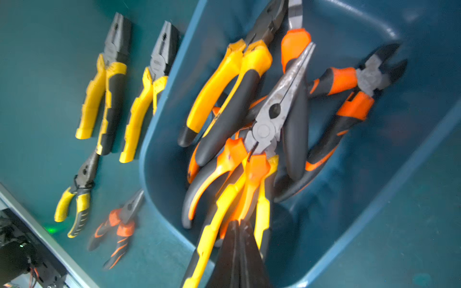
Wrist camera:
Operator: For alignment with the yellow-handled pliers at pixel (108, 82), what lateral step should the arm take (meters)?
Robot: 0.166 meters to the left, approximately.
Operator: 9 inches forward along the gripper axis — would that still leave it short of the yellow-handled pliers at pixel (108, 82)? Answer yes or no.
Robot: No
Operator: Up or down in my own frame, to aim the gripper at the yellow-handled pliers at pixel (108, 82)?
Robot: You'd move up.
